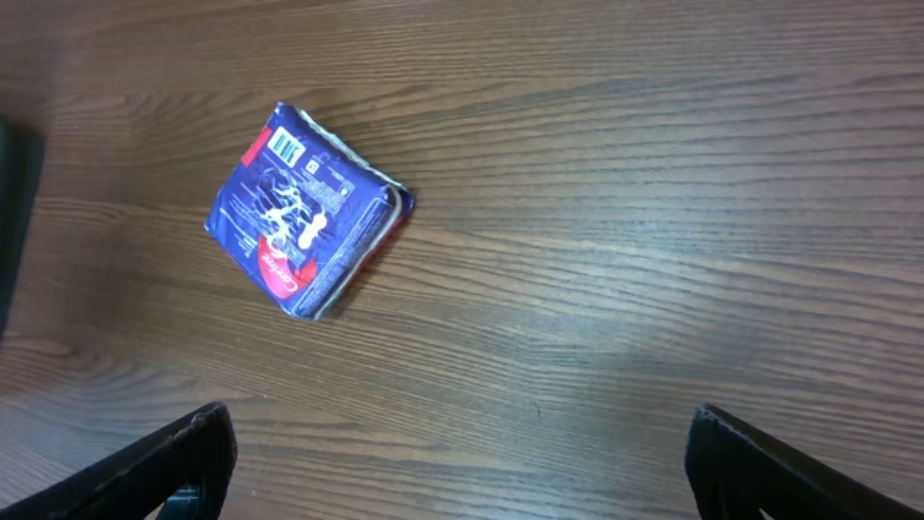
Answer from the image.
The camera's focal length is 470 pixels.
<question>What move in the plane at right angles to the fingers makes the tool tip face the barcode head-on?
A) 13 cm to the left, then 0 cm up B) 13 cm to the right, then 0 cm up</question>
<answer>A</answer>
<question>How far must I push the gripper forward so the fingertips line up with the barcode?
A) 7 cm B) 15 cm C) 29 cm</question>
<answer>C</answer>
